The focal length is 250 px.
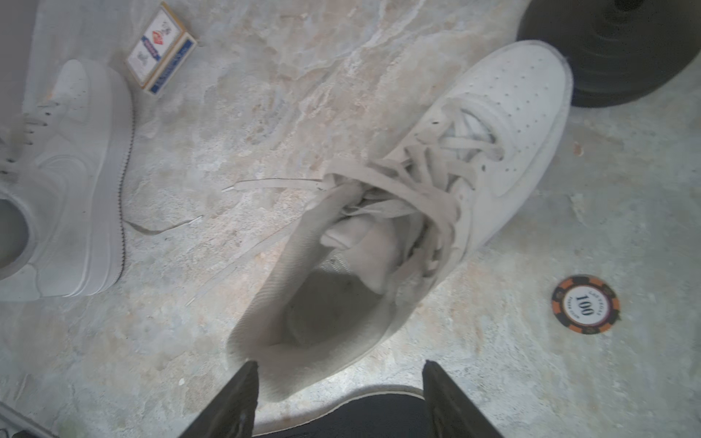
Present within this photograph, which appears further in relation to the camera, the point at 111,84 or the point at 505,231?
the point at 111,84

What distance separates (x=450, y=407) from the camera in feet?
0.231

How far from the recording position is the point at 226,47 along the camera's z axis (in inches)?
11.68

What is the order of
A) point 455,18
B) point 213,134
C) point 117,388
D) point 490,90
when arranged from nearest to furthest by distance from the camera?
point 490,90
point 455,18
point 213,134
point 117,388

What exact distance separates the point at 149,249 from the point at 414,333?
33.3cm

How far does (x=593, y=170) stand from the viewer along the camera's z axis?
0.622 feet

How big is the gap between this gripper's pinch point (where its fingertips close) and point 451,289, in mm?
152

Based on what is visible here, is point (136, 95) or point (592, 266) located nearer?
point (592, 266)

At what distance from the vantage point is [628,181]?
0.184 metres

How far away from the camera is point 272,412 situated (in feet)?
0.833

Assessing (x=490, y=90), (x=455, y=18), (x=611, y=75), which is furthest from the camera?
(x=455, y=18)

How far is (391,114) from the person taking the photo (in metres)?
0.236

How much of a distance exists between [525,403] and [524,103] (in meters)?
0.207

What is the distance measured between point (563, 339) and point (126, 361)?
0.473m

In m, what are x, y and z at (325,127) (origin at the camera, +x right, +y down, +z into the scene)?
(-0.015, -0.101, 0.255)

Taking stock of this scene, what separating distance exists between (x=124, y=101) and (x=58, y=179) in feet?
0.411

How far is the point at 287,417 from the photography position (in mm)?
249

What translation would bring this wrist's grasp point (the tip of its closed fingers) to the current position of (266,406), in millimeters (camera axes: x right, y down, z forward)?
(-76, 119, 161)

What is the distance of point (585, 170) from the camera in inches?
7.53

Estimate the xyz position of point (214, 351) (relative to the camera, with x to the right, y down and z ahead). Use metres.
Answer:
(-0.141, 0.125, 0.279)

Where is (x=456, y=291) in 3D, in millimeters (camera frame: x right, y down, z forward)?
(101, 48, 212)

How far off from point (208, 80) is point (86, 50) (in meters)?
0.251

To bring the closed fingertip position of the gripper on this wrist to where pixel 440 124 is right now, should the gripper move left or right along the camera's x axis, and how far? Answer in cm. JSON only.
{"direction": "right", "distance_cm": 6.1}

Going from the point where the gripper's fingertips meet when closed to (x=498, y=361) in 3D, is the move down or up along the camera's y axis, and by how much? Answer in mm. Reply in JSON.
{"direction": "down", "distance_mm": 47}

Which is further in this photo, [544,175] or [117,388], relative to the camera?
[117,388]

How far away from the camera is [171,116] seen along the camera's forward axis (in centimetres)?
31.6

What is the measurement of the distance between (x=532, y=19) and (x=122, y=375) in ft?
1.842
